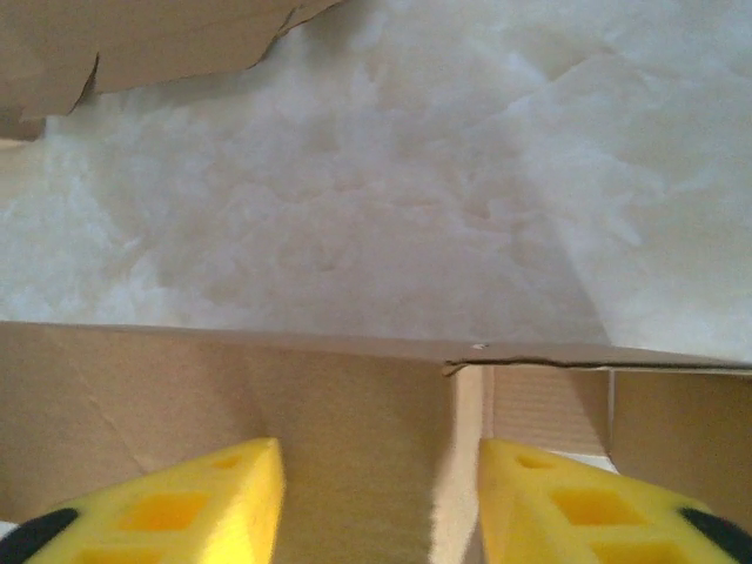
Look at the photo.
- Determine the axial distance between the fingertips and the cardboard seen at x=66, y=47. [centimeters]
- 30cm
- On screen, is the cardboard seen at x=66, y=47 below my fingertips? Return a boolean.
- false
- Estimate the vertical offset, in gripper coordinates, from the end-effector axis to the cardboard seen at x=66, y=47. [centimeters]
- up 8cm
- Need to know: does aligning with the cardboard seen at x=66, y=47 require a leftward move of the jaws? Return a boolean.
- true
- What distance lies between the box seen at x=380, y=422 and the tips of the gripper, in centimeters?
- 1cm
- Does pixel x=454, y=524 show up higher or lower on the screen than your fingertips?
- lower
